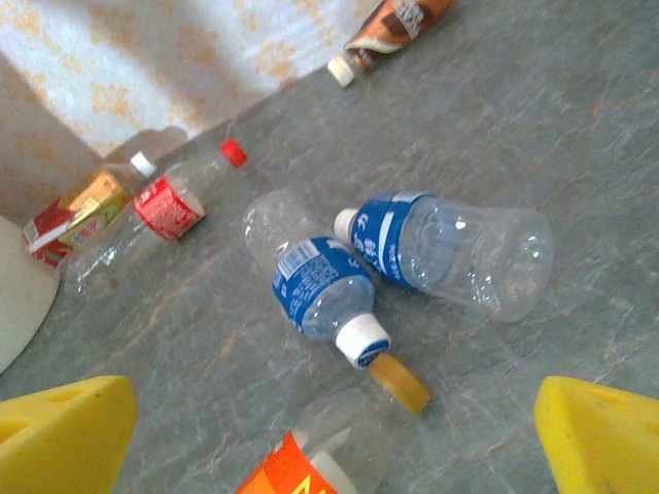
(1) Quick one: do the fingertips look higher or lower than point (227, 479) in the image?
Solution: higher
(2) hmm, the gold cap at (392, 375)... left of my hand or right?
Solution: right
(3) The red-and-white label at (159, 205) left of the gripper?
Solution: yes
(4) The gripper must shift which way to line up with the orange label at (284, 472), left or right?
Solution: left
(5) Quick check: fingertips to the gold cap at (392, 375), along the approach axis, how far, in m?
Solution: 0.121 m
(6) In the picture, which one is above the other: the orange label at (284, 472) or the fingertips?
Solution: the fingertips
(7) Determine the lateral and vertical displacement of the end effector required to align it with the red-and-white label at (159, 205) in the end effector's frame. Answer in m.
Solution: left 0.183 m, then down 0.075 m
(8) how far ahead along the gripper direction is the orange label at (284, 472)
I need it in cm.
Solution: 7.0 cm
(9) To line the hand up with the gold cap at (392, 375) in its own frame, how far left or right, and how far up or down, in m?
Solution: right 0.037 m, then down 0.111 m
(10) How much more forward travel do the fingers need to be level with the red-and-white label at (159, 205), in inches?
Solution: 12.8 in
